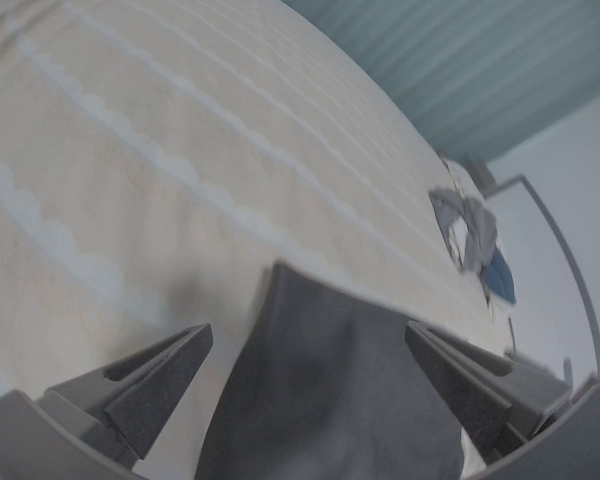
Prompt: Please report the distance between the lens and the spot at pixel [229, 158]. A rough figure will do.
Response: It's about 145 mm away.

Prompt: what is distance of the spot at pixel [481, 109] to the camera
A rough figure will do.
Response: Roughly 959 mm from the viewpoint.

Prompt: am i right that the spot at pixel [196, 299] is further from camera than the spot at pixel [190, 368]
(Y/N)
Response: Y

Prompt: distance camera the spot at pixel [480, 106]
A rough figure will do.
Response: Roughly 947 mm.

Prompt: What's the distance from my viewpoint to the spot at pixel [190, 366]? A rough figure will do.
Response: Estimated at 73 mm.

